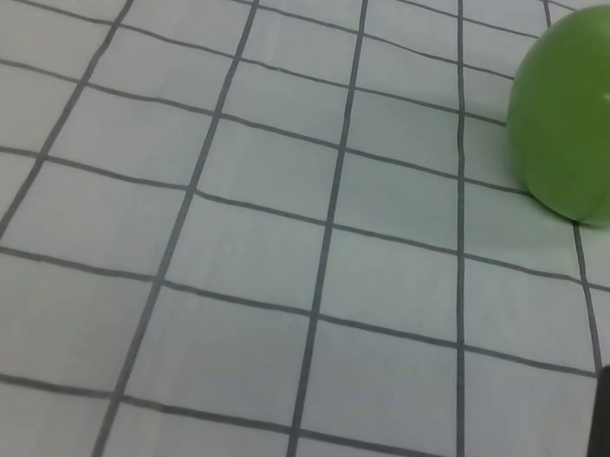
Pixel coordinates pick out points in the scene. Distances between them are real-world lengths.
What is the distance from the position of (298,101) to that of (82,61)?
0.082 metres

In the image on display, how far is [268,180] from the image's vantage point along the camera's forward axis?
282 mm

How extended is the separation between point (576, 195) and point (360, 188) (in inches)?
3.13

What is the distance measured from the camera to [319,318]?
246 mm

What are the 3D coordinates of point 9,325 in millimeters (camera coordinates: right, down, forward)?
(-81, 27, 225)

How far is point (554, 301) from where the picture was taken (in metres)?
0.270

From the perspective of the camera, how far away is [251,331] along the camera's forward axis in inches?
9.38

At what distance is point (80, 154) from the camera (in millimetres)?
272

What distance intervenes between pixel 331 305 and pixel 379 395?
3.4 centimetres

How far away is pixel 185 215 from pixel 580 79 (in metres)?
0.141

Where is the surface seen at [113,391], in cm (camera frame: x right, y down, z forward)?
(-5.1, 4.4, 21.8)

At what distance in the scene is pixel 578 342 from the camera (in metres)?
0.260

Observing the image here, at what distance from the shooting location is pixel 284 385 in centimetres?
22.8

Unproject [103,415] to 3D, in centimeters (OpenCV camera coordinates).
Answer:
(-5.3, 4.9, 21.3)

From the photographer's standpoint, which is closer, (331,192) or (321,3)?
(331,192)

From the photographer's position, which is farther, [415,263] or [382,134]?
[382,134]

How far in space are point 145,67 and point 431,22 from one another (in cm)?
14.4

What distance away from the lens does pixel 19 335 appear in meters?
0.224

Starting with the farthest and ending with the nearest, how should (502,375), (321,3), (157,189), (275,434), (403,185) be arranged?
(321,3)
(403,185)
(157,189)
(502,375)
(275,434)

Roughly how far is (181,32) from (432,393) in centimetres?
18.3

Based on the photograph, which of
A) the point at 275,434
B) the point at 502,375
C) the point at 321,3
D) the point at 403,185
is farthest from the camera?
the point at 321,3

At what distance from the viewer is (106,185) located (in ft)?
0.872
